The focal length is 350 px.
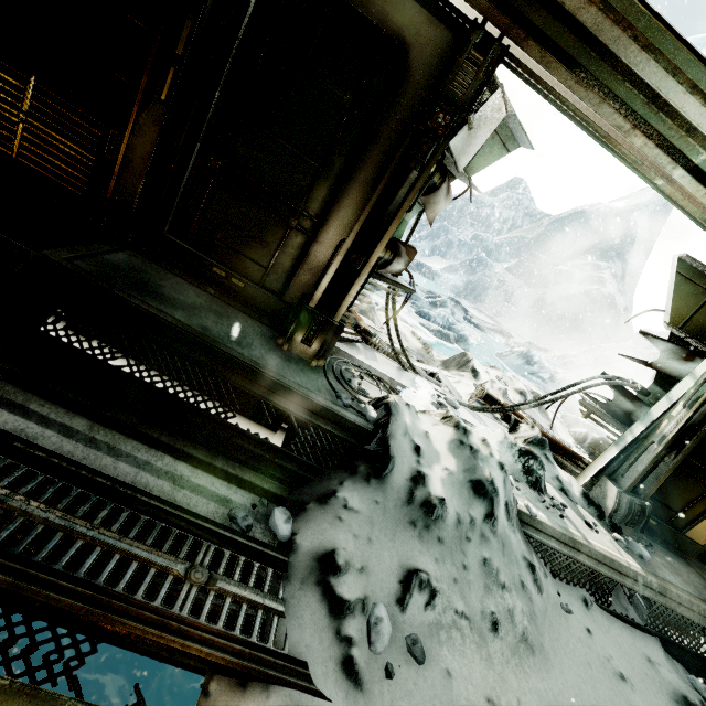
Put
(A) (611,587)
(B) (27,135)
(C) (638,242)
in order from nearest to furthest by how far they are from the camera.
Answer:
(B) (27,135), (A) (611,587), (C) (638,242)

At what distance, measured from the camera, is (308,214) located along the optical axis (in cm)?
302

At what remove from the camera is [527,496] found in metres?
3.28

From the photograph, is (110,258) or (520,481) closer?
(110,258)

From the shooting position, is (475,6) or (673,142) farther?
(673,142)

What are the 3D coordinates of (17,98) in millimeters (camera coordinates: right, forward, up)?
(-2700, 2838, 2044)

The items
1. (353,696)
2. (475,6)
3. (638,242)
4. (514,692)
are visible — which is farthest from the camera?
(638,242)

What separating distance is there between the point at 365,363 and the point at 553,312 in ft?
159

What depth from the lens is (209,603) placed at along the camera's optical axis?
1.56 meters

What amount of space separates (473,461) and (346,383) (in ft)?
4.03

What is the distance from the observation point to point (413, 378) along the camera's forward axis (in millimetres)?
4285

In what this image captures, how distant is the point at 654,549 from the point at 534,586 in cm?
255

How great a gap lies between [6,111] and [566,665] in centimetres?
589

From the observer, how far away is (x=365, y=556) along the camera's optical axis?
203 cm

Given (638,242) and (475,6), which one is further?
(638,242)

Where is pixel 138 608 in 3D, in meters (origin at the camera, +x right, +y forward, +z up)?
(-0.85, 1.41, -1.02)

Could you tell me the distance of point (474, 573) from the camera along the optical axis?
91.2 inches

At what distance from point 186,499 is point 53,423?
0.81m

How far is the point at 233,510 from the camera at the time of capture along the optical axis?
1.99 m

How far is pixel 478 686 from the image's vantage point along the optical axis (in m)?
1.86

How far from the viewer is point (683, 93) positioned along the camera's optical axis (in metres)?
2.36

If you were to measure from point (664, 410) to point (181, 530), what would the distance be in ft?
15.0

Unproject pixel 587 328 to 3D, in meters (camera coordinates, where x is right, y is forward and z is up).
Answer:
(28.95, 43.59, 3.07)
